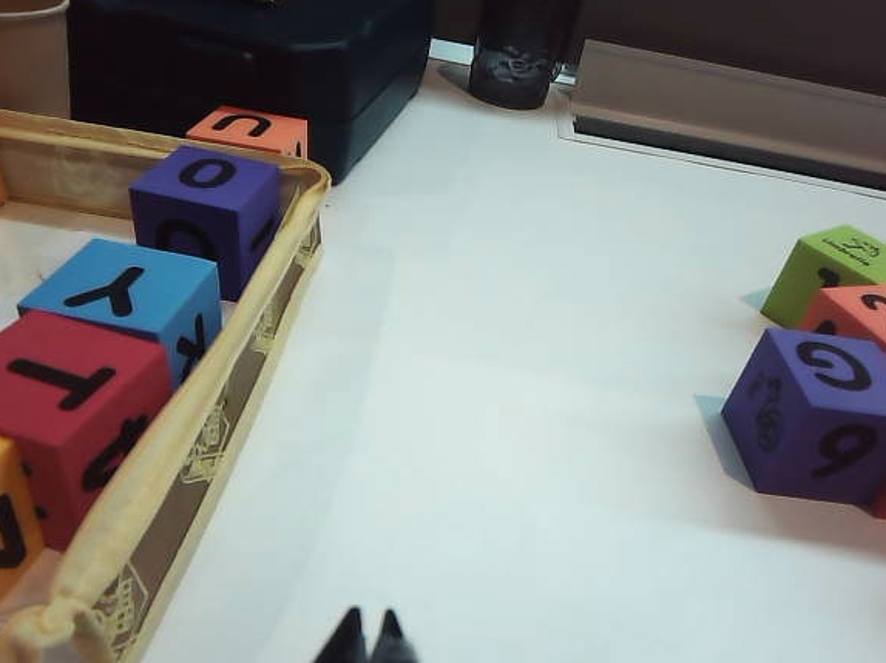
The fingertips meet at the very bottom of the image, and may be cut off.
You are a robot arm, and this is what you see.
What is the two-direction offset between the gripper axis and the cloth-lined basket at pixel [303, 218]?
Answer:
Shift 56 mm left and 22 mm down.
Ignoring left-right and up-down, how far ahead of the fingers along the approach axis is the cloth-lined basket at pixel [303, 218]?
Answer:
Something like 251 mm.
